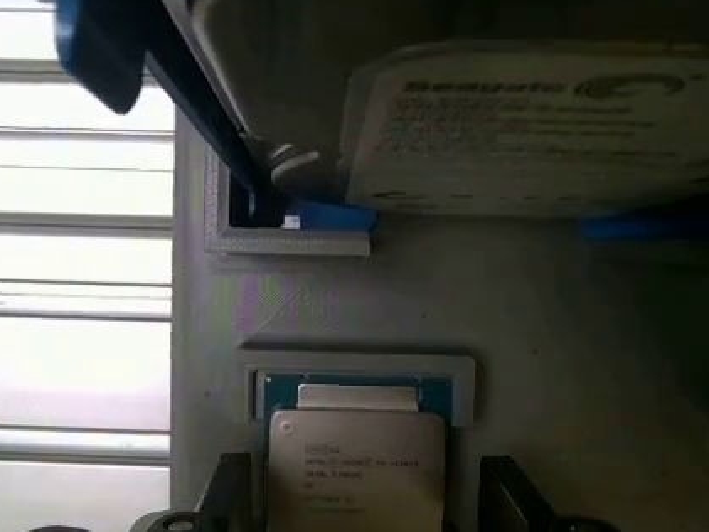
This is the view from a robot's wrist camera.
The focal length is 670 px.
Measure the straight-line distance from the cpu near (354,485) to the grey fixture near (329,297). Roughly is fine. 5 cm.
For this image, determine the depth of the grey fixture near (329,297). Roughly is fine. 17 cm.
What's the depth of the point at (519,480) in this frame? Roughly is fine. 13 cm.
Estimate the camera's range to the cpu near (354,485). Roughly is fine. 16 cm.
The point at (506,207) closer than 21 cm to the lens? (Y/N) Y.
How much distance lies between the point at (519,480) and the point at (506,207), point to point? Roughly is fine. 6 cm.
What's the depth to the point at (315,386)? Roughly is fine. 16 cm.
